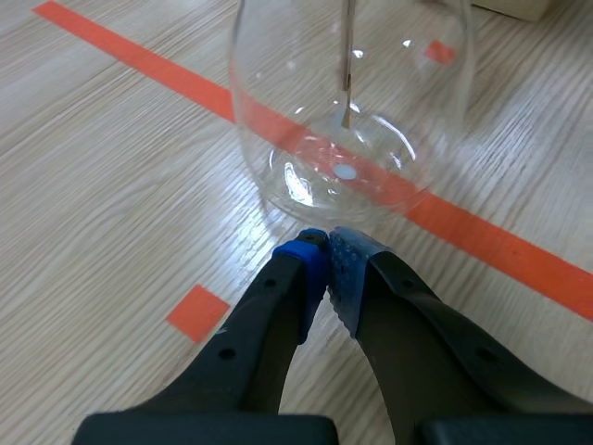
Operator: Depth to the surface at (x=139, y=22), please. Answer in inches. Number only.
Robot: 11.2
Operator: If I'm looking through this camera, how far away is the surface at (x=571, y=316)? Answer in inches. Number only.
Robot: 5.5
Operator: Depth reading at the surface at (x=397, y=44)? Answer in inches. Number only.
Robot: 9.4
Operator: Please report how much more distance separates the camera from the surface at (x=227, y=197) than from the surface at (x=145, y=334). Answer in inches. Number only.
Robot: 1.4
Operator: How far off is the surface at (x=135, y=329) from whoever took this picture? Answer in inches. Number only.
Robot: 6.0
